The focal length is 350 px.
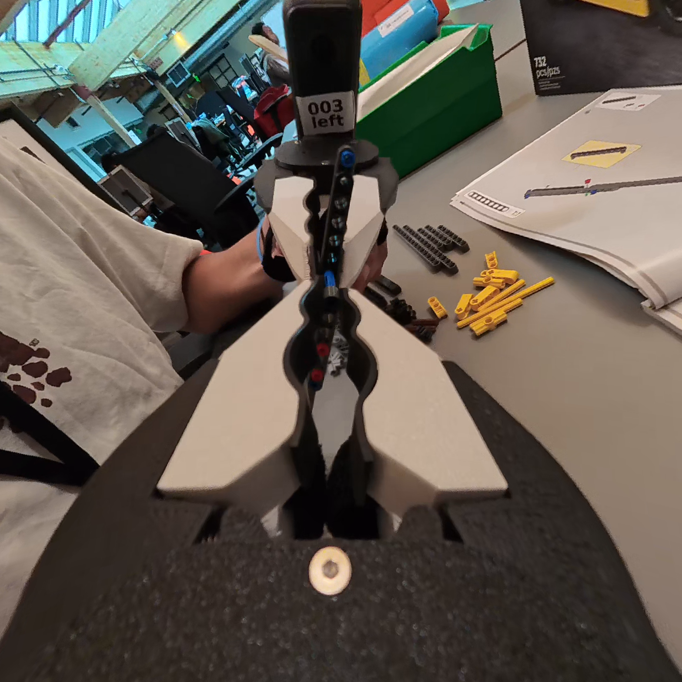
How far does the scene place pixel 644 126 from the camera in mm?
298

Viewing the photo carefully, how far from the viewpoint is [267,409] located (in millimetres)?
80

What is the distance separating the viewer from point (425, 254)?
34.6 centimetres

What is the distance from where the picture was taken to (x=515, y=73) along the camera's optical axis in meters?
0.53

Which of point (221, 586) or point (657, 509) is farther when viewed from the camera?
point (657, 509)

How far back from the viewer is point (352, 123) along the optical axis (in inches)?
9.84

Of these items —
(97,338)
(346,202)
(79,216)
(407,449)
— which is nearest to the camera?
(407,449)

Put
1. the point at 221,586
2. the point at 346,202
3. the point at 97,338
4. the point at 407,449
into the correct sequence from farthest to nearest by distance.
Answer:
the point at 97,338 > the point at 346,202 > the point at 407,449 > the point at 221,586

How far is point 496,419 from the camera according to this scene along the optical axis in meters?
0.08

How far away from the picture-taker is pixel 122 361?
12.44 inches

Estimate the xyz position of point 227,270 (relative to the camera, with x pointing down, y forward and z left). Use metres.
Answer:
(-0.089, 0.432, 0.143)

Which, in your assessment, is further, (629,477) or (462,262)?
(462,262)

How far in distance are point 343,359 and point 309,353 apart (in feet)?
0.68

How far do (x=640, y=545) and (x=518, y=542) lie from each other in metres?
0.14

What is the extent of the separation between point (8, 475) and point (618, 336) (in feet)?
1.24

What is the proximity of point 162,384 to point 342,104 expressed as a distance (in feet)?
0.99

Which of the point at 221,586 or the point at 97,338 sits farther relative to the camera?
the point at 97,338

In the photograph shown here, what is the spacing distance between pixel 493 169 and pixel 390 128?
154 millimetres

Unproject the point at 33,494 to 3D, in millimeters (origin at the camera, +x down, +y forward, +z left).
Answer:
(99, 229, 200)

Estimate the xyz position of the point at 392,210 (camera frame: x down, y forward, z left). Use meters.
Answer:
(-0.174, 0.461, -0.067)

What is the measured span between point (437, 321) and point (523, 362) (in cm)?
7.6

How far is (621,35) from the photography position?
31.9 cm

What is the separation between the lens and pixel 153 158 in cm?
127.3
